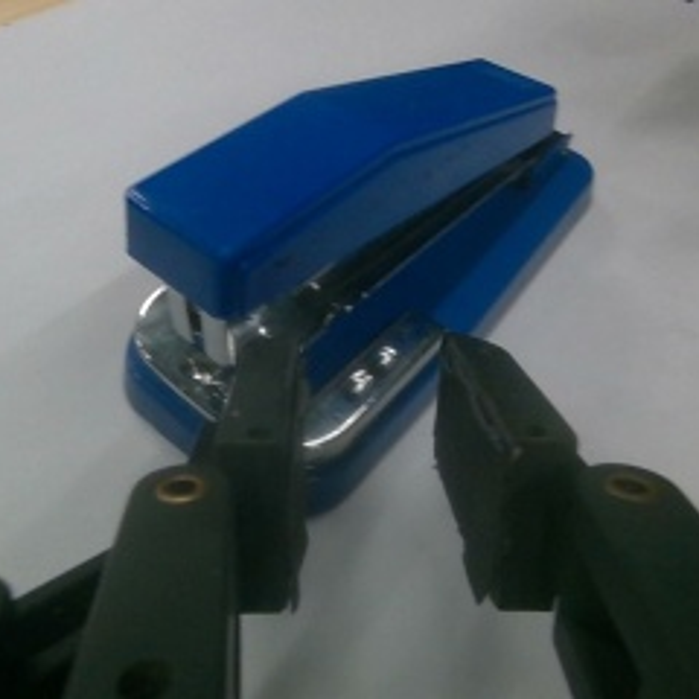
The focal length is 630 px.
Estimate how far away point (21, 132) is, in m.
0.199
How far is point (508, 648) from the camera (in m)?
0.107
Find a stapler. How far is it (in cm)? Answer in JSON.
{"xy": [348, 225], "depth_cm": 10.4}
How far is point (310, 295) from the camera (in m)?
0.119
